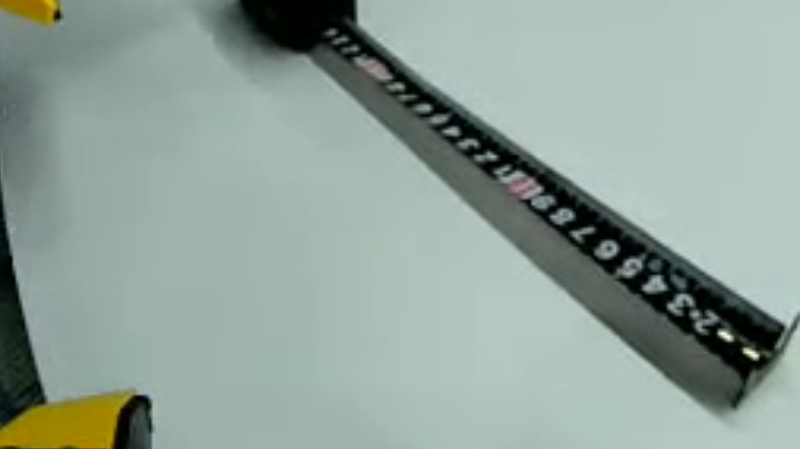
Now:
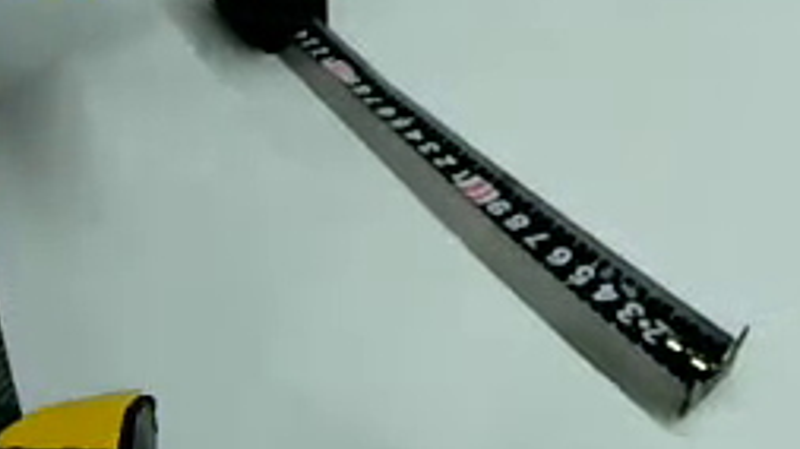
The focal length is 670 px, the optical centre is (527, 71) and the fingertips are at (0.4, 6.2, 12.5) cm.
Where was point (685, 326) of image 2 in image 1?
[736, 316]
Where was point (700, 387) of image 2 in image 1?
[754, 376]
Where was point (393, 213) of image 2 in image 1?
[430, 208]
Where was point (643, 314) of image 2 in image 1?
[693, 305]
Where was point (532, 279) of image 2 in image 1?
[580, 273]
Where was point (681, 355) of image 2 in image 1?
[733, 345]
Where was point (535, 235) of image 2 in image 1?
[582, 229]
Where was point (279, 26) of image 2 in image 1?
[308, 25]
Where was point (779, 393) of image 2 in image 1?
out of view
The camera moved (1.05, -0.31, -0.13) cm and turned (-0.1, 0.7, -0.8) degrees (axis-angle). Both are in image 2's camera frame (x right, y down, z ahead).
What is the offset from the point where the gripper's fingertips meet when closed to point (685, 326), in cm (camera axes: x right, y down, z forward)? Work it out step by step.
In image 1: (736, 316)
Lens distortion: too large to triangulate
Depth ≈ 17.6 cm
Right of the camera ≈ 4.5 cm
Down from the camera ≈ 7.2 cm
Offset = (right, down, depth) - fingertips = (4.5, 7.2, 17.6) - (0.4, 6.2, 12.5) = (4.1, 1.0, 5.1) cm
Between the fingers? no
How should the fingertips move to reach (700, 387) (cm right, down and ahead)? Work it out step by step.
In image 1: (754, 376)
Lens distortion: too large to triangulate
Depth ≈ 16.4 cm
Right of the camera ≈ 4.7 cm
Down from the camera ≈ 8.6 cm
Offset = (right, down, depth) - fingertips = (4.7, 8.6, 16.4) - (0.4, 6.2, 12.5) = (4.3, 2.4, 3.9) cm
Between the fingers? no
